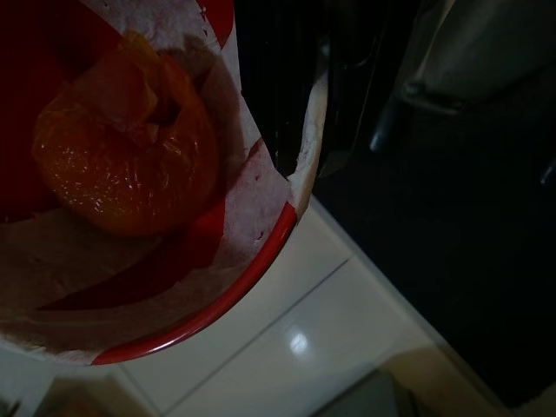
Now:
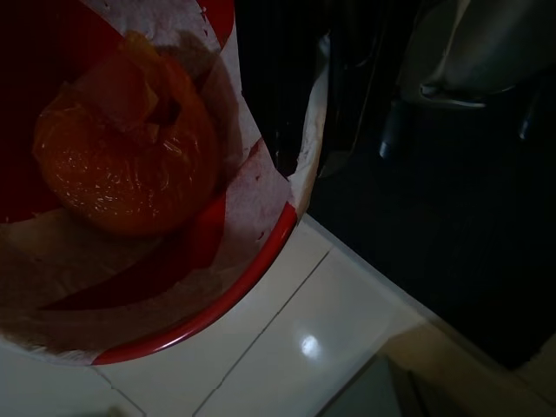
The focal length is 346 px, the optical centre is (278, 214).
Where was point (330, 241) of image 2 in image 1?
[352, 248]
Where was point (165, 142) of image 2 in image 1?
moved
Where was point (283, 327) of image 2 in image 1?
[289, 327]
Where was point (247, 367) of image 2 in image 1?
[245, 359]
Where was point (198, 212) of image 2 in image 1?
moved
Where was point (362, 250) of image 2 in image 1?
[382, 263]
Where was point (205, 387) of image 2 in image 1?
[200, 372]
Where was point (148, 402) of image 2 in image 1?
[140, 378]
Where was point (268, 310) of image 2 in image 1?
[276, 307]
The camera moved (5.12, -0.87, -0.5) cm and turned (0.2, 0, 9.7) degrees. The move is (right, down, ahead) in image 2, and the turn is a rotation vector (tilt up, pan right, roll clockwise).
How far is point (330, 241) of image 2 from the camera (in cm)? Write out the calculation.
Same point in image 1: (352, 248)
Lens distortion: small
Corrected for the turn = (352, 248) rotated by (-0.2, 0, -9.7) degrees = (357, 236)
Shift in x = 357 - 330 = 27 px
Pixels from centre = 357 - 278 = 79 px
Depth = (focal length * move right - pixels from centre * move ahead) / shift = (346 * 5.12 - 79 * (-0.5)) / 27 = (1771.52 - (-39.5)) / 27 = 1811.02 / 27 = 67.1 cm
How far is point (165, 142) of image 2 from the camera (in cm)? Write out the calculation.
Same point in image 1: it moved, so can't triangulate
Depth by eye: about 15.7 cm
